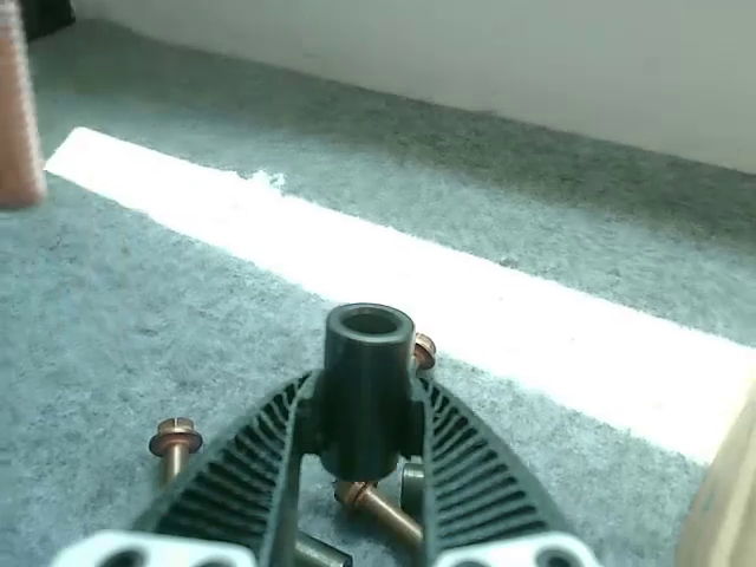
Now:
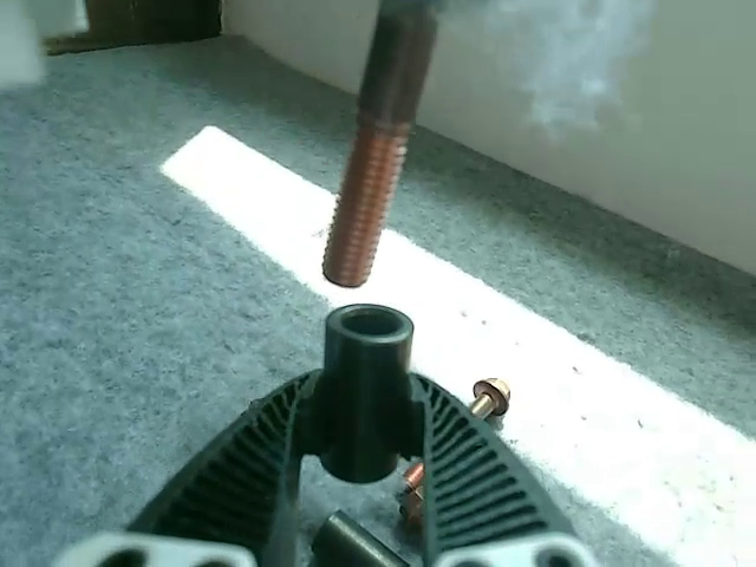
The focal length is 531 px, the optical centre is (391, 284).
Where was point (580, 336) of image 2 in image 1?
[502, 262]
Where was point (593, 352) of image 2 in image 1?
[517, 276]
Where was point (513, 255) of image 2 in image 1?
[423, 193]
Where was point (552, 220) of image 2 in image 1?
[460, 145]
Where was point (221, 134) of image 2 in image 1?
[91, 133]
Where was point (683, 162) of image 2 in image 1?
[577, 53]
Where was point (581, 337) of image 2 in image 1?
[503, 263]
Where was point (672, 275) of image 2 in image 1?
[589, 174]
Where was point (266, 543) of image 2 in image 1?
on the gripper
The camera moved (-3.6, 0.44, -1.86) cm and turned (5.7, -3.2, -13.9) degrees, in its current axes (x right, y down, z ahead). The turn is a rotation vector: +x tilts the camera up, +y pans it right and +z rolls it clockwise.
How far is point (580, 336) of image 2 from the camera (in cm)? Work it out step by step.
Match in image 1: (502, 262)
Lens distortion: small
With the camera's turn undone = (502, 262) rotated by (-5.7, 3.2, 13.9) degrees = (529, 346)
Parallax in x = 529 - 580 = -51 px
Pixels from centre = 529 - 391 = 138 px
Depth = (focal length * move right - pixels from centre * move ahead) / parallax = (531 * (-3.6) - 138 * (-1.86)) / (-51) = (-1911.6 - (-256.68)) / (-51) = -1654.92 / (-51) = 32.4 cm
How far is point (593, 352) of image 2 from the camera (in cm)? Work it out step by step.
Match in image 1: (517, 276)
Lens distortion: small
With the camera's turn undone = (517, 276) rotated by (-5.7, 3.2, 13.9) degrees = (541, 364)
Parallax in x = 541 - 593 = -52 px
Pixels from centre = 541 - 391 = 150 px
Depth = (focal length * move right - pixels from centre * move ahead) / parallax = (531 * (-3.6) - 150 * (-1.86)) / (-52) = (-1911.6 - (-279)) / (-52) = -1632.6 / (-52) = 31.4 cm
